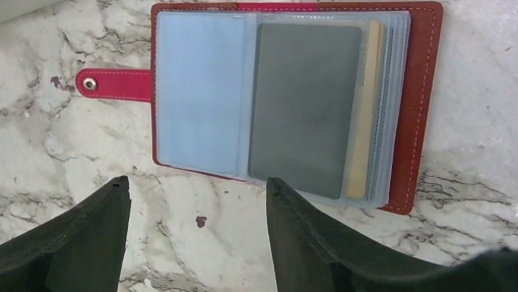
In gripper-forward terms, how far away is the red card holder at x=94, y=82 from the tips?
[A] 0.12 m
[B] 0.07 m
A
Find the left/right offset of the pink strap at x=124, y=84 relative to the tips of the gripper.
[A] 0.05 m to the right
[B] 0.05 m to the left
B
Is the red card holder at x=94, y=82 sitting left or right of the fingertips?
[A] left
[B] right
A
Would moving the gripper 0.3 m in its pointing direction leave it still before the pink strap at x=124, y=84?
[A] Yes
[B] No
B
